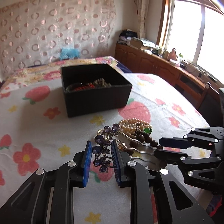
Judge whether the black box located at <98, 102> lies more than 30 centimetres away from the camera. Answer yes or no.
no

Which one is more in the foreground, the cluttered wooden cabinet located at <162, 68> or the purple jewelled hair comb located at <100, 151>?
That would be the purple jewelled hair comb.

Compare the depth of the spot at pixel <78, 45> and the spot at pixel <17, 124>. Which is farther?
The farther one is the spot at pixel <78, 45>.

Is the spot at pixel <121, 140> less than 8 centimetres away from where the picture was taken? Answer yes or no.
no

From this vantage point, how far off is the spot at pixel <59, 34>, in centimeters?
The camera is 134.4 centimetres from the spot at pixel <59, 34>.

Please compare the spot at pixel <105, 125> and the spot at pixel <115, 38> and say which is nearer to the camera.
The spot at pixel <105, 125> is closer to the camera.

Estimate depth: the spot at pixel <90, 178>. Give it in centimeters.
Depth: 11.7 centimetres.

